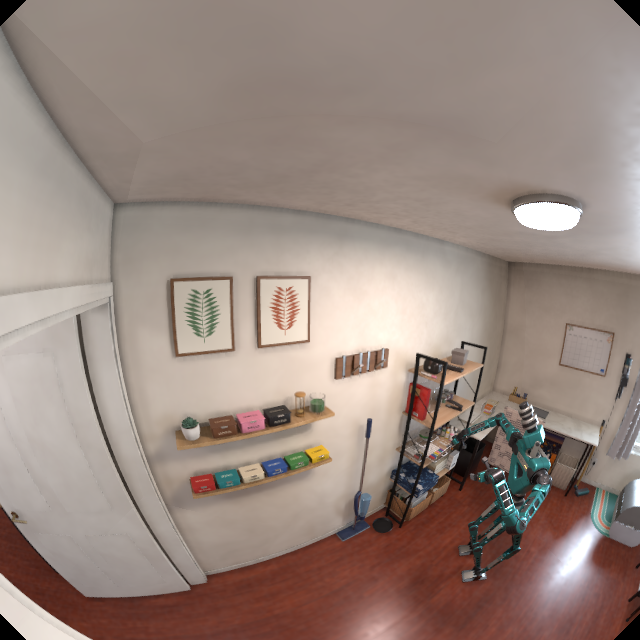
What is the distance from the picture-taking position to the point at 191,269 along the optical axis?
98.2cm

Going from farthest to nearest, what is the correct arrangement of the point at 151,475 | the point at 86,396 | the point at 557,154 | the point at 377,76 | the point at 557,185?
1. the point at 151,475
2. the point at 86,396
3. the point at 557,185
4. the point at 557,154
5. the point at 377,76

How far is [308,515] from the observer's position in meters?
1.551

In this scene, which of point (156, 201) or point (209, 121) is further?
point (156, 201)

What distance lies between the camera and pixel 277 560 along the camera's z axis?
56.26 inches

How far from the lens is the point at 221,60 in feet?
0.723

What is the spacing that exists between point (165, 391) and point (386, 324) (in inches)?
50.57

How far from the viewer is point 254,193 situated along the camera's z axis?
0.906 meters

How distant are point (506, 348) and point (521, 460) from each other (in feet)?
6.938

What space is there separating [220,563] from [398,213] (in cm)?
256.2

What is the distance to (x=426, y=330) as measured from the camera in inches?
71.91

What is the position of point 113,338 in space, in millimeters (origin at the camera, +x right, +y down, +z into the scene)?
(-807, 72, 799)

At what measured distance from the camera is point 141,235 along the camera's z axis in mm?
847

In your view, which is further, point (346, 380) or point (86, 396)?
point (346, 380)

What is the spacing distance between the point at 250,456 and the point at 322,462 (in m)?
0.404

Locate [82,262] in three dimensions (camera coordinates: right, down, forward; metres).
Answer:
(-0.663, -0.161, 0.505)

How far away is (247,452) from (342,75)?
1506 mm

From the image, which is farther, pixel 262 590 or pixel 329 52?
pixel 262 590

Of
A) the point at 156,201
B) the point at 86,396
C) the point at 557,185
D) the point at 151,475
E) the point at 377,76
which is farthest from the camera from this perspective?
the point at 151,475

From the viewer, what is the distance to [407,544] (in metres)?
1.550

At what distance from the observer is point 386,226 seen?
58.19 inches

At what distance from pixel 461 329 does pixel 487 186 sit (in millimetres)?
1729

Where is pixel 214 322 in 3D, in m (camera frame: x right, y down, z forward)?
(-0.449, 0.011, 1.052)
